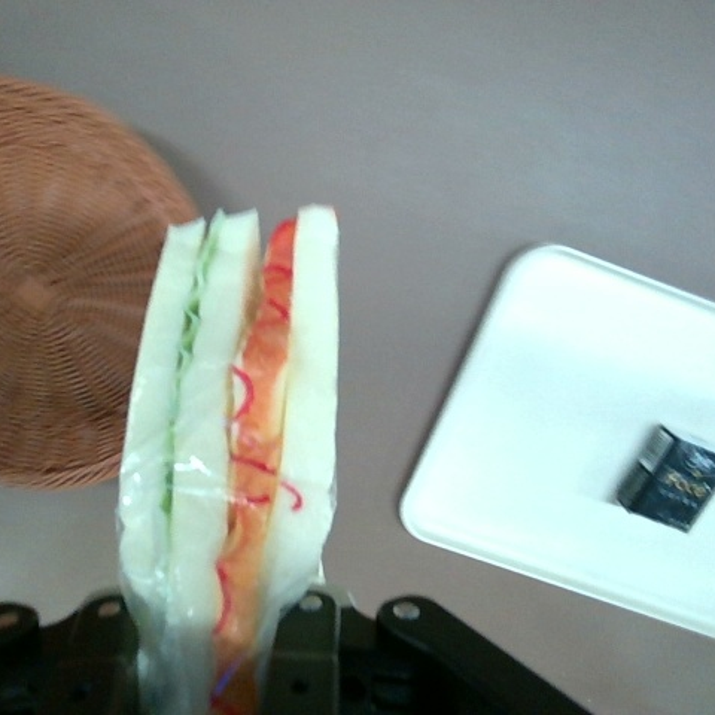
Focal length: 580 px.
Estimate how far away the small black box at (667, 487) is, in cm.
45.3
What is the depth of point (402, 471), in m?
0.489
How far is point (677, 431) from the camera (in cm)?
46.0
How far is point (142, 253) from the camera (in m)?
0.430
